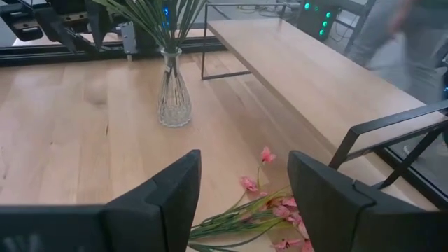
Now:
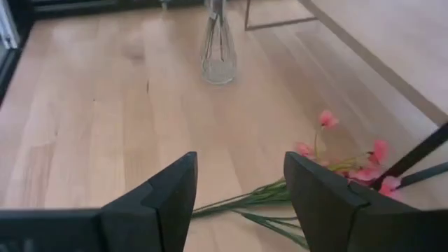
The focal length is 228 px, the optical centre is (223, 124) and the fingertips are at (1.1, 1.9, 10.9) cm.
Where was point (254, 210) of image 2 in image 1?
[200, 240]
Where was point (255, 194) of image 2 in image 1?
[203, 226]
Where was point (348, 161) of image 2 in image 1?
[284, 189]
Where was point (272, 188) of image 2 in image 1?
[219, 219]
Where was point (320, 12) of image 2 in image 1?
[253, 69]
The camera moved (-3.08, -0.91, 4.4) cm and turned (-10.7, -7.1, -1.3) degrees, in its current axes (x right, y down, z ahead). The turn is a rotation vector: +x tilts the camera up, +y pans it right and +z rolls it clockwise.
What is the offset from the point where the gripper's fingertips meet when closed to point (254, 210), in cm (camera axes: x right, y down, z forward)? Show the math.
Match in image 1: (200, 240)
Lens distortion: small
Without the rotation = (200, 240) rotated by (10.7, 7.1, 1.3) degrees = (227, 190)
Parallax in x = 227 − 254 = -27 px
Pixels from centre = 227 − 223 = 4 px
Depth = (focal length × move right − pixels from centre × move ahead) / parallax = (228 × (-3.08) − 4 × 4.4) / (-27) = (-702.24 − 17.6) / (-27) = -719.84 / (-27) = 26.7 cm
Right of the camera = (x − centre x) × depth / focal length = (254 − 223) × 26.7 / 228 = 3.6 cm
Down from the camera = (y − centre y) × depth / focal length = (210 − 124) × 26.7 / 228 = 10.1 cm
From the fingertips = (right, down, depth) − fingertips = (3.6, 10.1, 26.7) − (1.1, 1.9, 10.9) = (2.5, 8.2, 15.8) cm
Between the fingers? no
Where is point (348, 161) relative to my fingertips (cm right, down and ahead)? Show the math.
Match in image 1: (284, 189)
Lens distortion: small
Without the rotation = (284, 189) rotated by (10.7, 7.1, 1.3) degrees = (312, 148)
Parallax in x = 312 − 348 = -36 px
Pixels from centre = 312 − 223 = 89 px
Depth = (focal length × move right − pixels from centre × move ahead) / parallax = (228 × (-3.08) − 89 × 4.4) / (-36) = (-702.24 − 391.6) / (-36) = -1093.84 / (-36) = 30.4 cm
Right of the camera ≈ 16.9 cm
Down from the camera ≈ 5.0 cm
From the fingertips = (right, down, depth) − fingertips = (16.9, 5.0, 30.4) − (1.1, 1.9, 10.9) = (15.8, 3.1, 19.5) cm
Between the fingers? no
